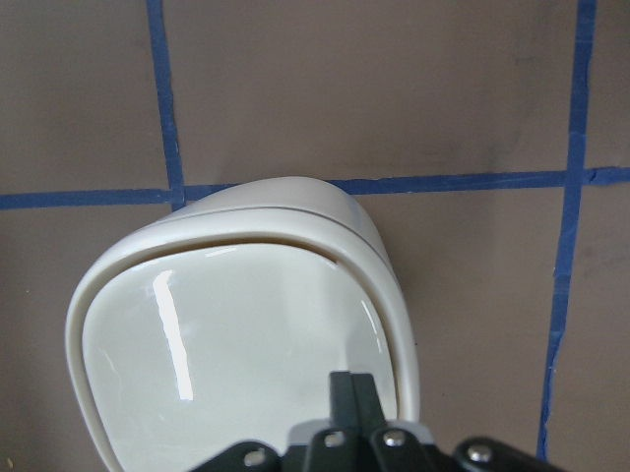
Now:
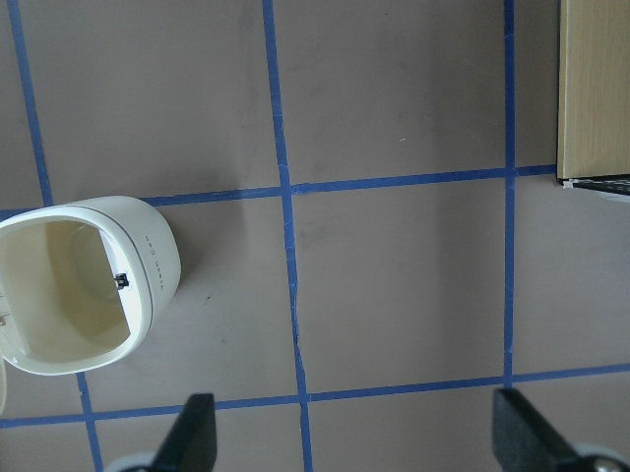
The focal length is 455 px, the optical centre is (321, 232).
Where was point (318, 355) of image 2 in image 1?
[576, 442]
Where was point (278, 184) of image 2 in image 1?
[562, 166]
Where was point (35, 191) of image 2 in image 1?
[157, 161]
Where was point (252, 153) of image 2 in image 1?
[526, 111]
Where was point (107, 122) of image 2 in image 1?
[283, 48]
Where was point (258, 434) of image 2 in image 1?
out of view
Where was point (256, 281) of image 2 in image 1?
[497, 324]
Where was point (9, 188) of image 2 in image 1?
[116, 155]
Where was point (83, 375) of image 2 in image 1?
hidden
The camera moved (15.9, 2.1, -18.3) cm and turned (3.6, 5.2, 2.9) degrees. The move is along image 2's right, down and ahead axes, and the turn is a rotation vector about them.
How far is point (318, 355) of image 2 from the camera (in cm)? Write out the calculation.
Match in image 1: (576, 442)
Lens distortion: small
Corrected for the turn = (576, 442) rotated by (-3.6, -5.2, -2.9) degrees = (541, 455)
Parallax in x = 541 − 318 = 223 px
Pixels from centre = 541 − 321 = 220 px
Depth = (focal length × move right − pixels from centre × move ahead) / parallax = (455 × 15.9 − 220 × (-18.3)) / 223 = (7234.5 − (-4026)) / 223 = 11260.5 / 223 = 50.5 cm
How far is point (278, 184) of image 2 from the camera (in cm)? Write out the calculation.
Match in image 1: (562, 166)
Lens distortion: small
Corrected for the turn = (562, 166) rotated by (-3.6, -5.2, -2.9) degrees = (507, 187)
Parallax in x = 507 − 278 = 229 px
Pixels from centre = 507 − 321 = 186 px
Depth = (focal length × move right − pixels from centre × move ahead) / parallax = (455 × 15.9 − 186 × (-18.3)) / 229 = (7234.5 − (-3403.8)) / 229 = 10638.3 / 229 = 46.5 cm
